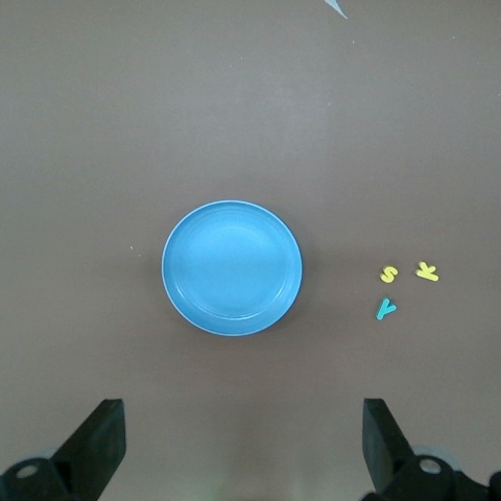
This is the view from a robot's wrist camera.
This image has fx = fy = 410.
(1) Tell me how much farther the gripper must advance to line up with the blue plate at <231, 255>. Answer in cm. Round it.
Solution: 43 cm
(2) Does the blue plate at <231, 255> lie left or right of the jaws?
Solution: Left
